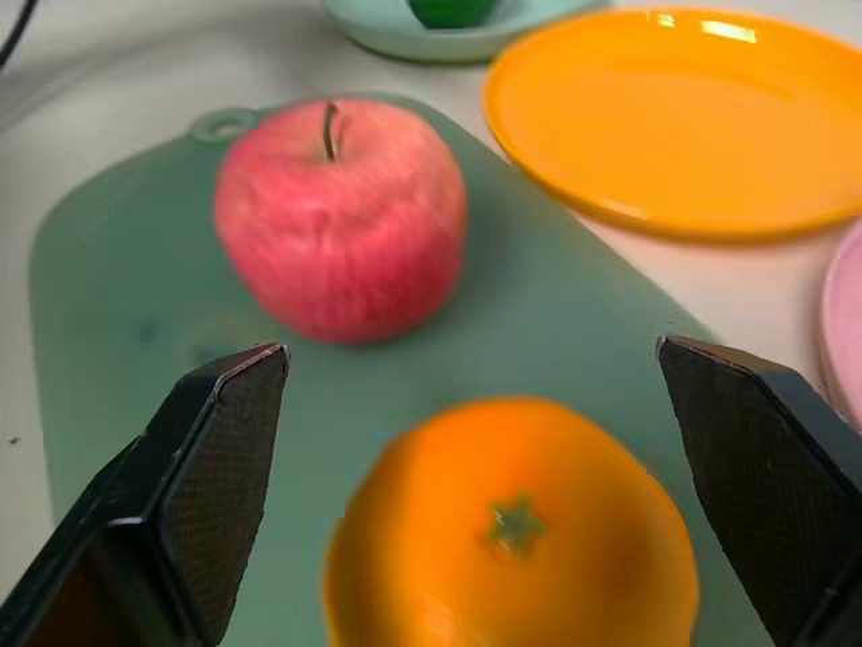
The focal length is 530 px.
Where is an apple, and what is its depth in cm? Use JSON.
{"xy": [341, 223], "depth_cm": 14.2}
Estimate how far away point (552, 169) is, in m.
0.244
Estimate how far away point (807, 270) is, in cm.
19.7
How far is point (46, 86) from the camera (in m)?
0.333
